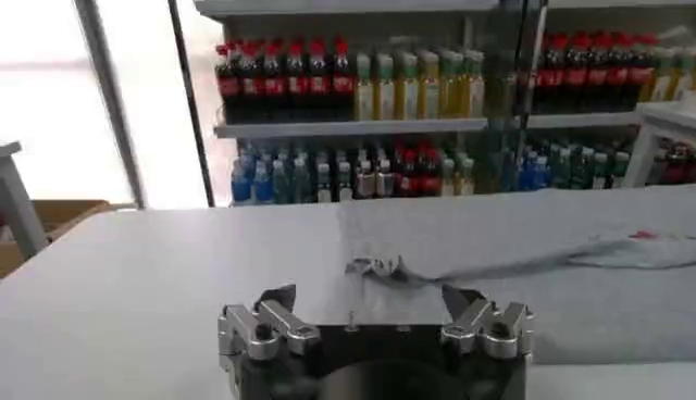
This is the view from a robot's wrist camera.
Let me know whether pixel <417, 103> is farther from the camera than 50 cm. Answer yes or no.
Yes
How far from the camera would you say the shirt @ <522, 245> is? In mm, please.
~360 mm
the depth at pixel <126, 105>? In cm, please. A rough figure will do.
~171 cm
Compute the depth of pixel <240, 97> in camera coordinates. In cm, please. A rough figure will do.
~113 cm
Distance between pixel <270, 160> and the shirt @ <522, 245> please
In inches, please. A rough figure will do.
~43 in
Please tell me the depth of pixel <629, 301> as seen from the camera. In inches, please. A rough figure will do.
~11 in
